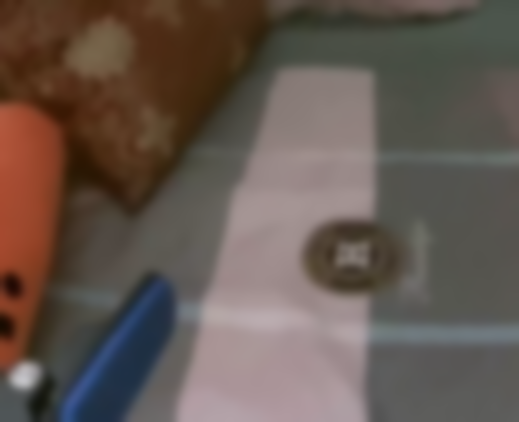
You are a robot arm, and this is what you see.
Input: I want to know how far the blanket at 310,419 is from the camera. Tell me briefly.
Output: Roughly 290mm from the viewpoint.
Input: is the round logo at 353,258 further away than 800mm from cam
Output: nope
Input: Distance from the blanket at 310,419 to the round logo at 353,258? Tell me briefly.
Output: That's roughly 145mm.
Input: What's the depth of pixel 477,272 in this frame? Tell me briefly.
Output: About 348mm from the camera.
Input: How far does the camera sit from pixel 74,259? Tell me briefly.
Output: It's 430mm away.
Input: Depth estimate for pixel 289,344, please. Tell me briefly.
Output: Close to 336mm.
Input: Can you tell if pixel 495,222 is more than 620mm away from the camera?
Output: nope
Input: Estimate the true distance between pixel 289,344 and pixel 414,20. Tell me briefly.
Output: Somewhere around 612mm.
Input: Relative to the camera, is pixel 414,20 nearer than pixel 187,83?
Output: nope
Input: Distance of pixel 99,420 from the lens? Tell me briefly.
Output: Somewhere near 83mm.
